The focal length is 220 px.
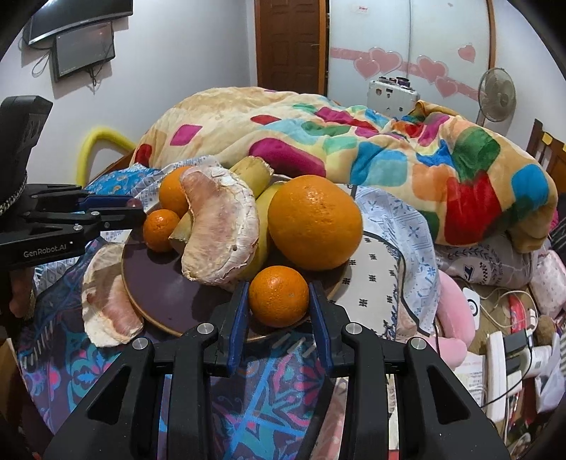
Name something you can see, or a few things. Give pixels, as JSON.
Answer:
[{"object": "smaller screen", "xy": [82, 49]}]

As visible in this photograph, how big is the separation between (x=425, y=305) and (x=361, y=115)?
78.5 cm

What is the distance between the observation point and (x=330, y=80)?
1530 mm

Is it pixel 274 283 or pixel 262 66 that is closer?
pixel 274 283

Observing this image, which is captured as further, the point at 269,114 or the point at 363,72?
the point at 363,72

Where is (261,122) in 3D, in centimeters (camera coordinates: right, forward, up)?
(-3.9, 52.7, 29.7)

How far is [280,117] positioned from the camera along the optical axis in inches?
23.48

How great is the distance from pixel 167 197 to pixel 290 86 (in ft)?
8.724

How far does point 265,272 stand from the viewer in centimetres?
11.2

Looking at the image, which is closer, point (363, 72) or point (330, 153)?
point (330, 153)

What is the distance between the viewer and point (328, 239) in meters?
0.124

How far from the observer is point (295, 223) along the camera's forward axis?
5.03 inches

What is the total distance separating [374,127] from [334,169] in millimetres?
504

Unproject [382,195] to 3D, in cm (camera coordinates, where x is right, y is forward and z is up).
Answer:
(14.7, 27.4, 5.4)

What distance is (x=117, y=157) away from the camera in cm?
108.5

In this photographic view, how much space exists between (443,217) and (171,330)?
1.447 feet

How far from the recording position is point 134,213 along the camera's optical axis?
0.153 m

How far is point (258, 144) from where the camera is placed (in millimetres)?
395
